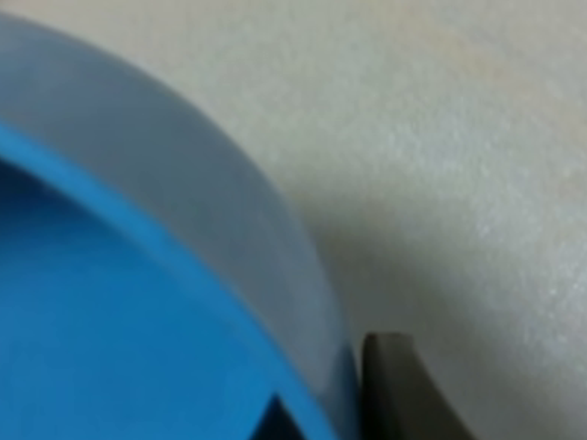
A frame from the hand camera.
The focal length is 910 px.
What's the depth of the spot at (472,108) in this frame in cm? 20.3 centimetres
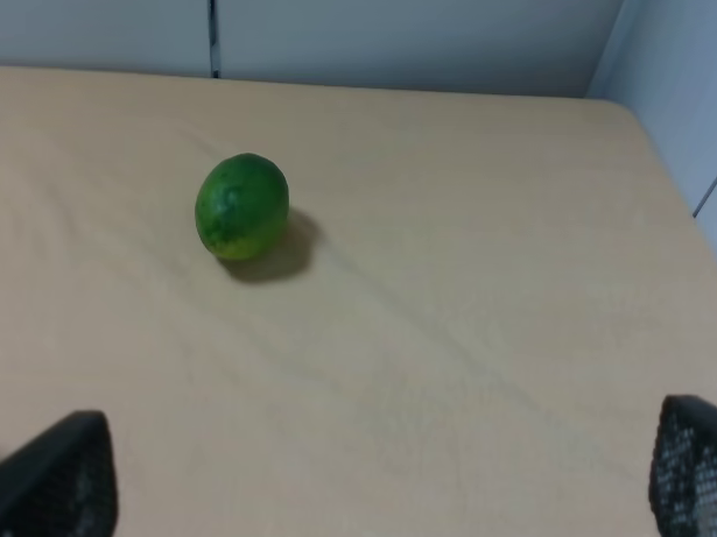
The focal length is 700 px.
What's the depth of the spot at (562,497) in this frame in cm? 38.6 centimetres
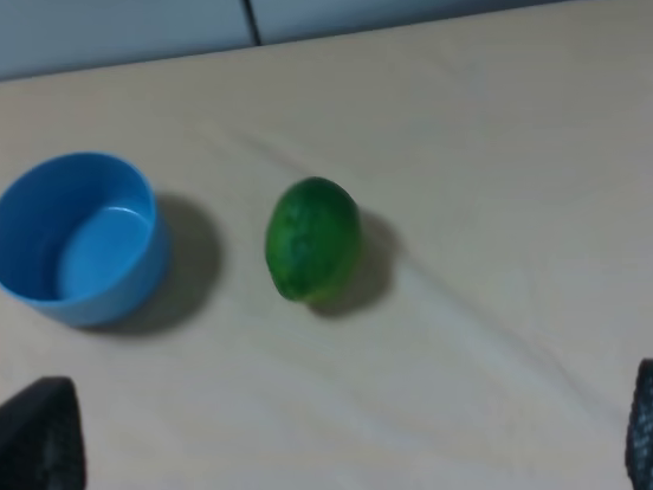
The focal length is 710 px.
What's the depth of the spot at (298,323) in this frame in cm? 47.1 centimetres
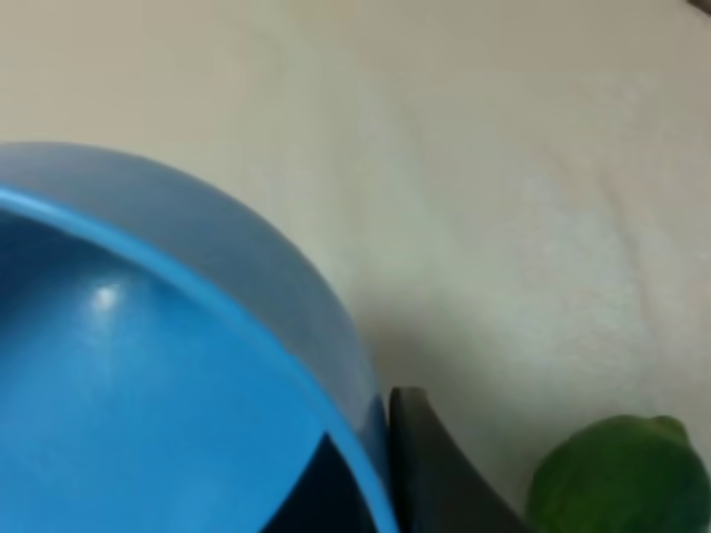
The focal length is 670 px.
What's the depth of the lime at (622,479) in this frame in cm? 24.7 centimetres
